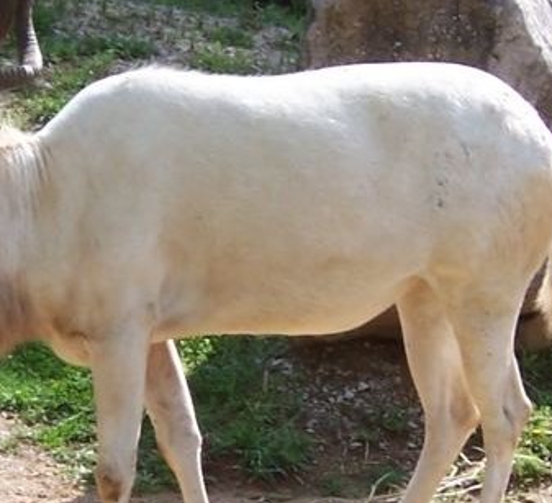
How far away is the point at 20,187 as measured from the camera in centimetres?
1132

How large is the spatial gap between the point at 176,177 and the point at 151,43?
10.4 meters

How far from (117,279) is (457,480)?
14.1 ft

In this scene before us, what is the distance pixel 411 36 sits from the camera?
641 inches

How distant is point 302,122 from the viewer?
455 inches

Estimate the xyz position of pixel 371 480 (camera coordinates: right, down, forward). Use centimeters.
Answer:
(42, 101, 1527)

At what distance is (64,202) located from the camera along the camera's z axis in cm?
1127

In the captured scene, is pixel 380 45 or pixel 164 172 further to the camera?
pixel 380 45

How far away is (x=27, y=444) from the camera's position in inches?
606

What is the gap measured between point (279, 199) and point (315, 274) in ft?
0.99

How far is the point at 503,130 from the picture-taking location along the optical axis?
38.9ft

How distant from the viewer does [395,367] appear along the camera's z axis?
16.2 m

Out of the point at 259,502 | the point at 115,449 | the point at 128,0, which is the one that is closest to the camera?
the point at 115,449

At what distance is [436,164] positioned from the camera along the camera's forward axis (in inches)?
459

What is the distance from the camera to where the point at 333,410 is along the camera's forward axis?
1596cm

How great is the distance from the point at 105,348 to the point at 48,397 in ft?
16.1

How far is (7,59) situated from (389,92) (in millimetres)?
8797

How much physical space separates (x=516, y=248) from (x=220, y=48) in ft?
32.5

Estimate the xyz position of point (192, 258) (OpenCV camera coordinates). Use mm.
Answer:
(-275, 22, 11350)

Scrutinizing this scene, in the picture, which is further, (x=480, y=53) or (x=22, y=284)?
(x=480, y=53)

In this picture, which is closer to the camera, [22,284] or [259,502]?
[22,284]

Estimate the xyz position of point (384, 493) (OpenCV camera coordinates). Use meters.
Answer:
(0.47, 1.05, 14.95)

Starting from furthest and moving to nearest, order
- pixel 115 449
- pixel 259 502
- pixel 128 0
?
pixel 128 0, pixel 259 502, pixel 115 449
